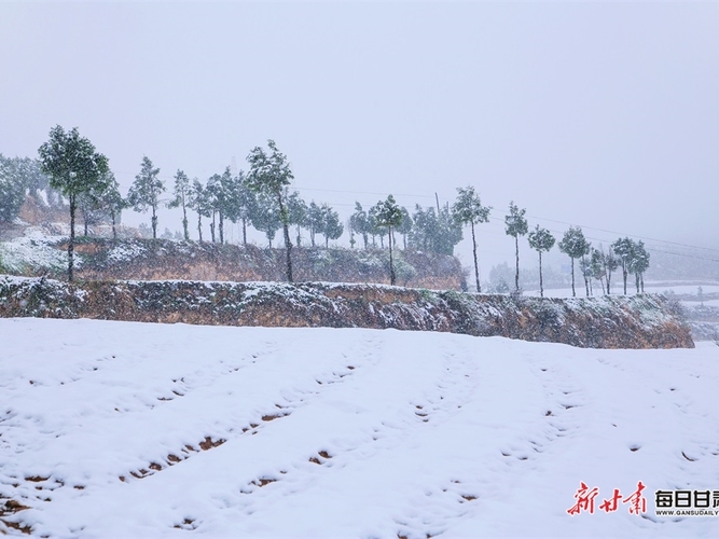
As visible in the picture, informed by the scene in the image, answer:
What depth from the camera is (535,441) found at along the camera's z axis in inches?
347

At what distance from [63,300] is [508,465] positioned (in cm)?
2369

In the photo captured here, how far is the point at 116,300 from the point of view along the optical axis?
79.5 feet

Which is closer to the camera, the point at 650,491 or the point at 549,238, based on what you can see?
the point at 650,491

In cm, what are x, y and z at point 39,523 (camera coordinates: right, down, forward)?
(-427, 339, 552)

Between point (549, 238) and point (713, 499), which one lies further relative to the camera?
point (549, 238)

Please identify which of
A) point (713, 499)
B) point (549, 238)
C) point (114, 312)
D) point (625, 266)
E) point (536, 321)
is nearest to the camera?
point (713, 499)

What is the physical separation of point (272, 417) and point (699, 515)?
806cm

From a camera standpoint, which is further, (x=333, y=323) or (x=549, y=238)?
(x=549, y=238)

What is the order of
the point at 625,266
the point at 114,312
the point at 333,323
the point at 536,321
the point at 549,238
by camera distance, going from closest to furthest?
1. the point at 114,312
2. the point at 333,323
3. the point at 536,321
4. the point at 549,238
5. the point at 625,266

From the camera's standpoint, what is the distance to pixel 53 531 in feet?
17.7

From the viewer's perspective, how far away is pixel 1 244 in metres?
36.2

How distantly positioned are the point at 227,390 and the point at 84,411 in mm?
3108

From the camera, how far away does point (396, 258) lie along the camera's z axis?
65.3m

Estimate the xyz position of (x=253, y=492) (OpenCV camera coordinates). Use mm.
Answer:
(-1731, 3659, 6777)

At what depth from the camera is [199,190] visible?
5876 centimetres

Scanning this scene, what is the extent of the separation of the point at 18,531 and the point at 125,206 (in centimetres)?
5827

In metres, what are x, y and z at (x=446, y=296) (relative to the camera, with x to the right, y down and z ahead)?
(7.73, 2.43, 36.31)

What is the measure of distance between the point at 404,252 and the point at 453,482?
207ft

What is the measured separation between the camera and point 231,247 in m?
51.5

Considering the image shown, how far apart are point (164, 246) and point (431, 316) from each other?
3141 cm

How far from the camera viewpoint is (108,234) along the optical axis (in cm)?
6845

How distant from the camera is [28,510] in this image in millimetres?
5693
